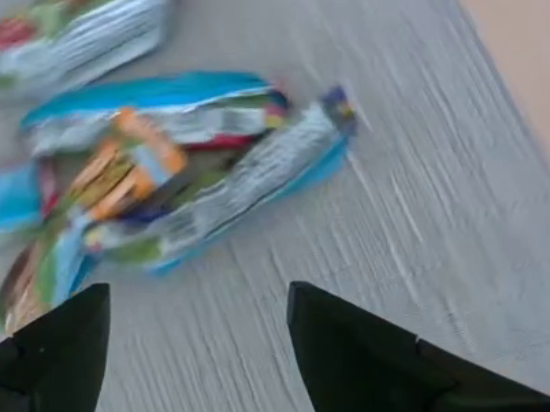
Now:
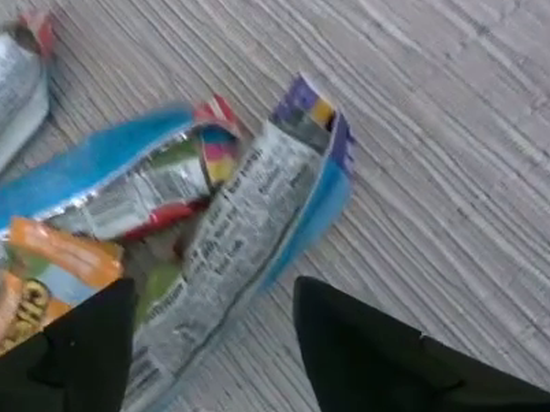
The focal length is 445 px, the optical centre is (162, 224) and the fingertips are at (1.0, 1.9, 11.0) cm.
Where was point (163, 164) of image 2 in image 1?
[236, 106]
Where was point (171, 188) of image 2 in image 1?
[237, 123]
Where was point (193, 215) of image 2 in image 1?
[245, 143]
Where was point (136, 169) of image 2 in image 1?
[216, 103]
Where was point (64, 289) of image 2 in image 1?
[145, 163]
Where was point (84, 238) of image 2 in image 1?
[164, 137]
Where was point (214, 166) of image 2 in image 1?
[271, 118]
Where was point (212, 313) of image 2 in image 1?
[243, 202]
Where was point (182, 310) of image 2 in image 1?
[222, 197]
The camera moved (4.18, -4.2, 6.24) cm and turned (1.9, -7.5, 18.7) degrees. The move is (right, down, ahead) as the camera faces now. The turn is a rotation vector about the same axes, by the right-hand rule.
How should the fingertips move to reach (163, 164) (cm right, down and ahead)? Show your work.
Same point in image 1: (236, 106)
Lens distortion: small
Corrected for the turn = (236, 106) rotated by (-1.9, 7.5, -18.7) degrees = (255, 91)
Disparity in x = 255 - 163 = 92 px
Pixels from centre = 255 - 162 = 93 px
Depth = (focal length * move right - pixels from centre * move ahead) / disparity = (445 * 4.18 - 93 * 6.24) / 92 = (1860.1 - 580.32) / 92 = 1279.78 / 92 = 13.9 cm
Right of the camera = (x - centre x) * depth / focal length = (163 - 162) * 13.9 / 445 = 0.0 cm
Down from the camera = (y - centre y) * depth / focal length = (164 - 224) * 13.9 / 445 = -1.9 cm
Offset = (right, down, depth) - fingertips = (0.0, -1.9, 13.9) - (1.0, 1.9, 11.0) = (-1.0, -3.8, 2.9) cm
Would the fingertips close on that exact spot? no
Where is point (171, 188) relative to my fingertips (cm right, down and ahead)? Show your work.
Same point in image 1: (237, 123)
Lens distortion: small
Corrected for the turn = (237, 123) rotated by (-1.9, 7.5, -18.7) degrees = (262, 107)
Disparity in x = 262 - 171 = 91 px
Pixels from centre = 262 - 162 = 100 px
Depth = (focal length * move right - pixels from centre * move ahead) / disparity = (445 * 4.18 - 100 * 6.24) / 91 = (1860.1 - 624) / 91 = 1236.1 / 91 = 13.6 cm
Right of the camera = (x - centre x) * depth / focal length = (171 - 162) * 13.6 / 445 = 0.3 cm
Down from the camera = (y - centre y) * depth / focal length = (188 - 224) * 13.6 / 445 = -1.1 cm
Offset = (right, down, depth) - fingertips = (0.3, -1.1, 13.6) - (1.0, 1.9, 11.0) = (-0.7, -3.0, 2.6) cm
Would the fingertips close on that exact spot? no
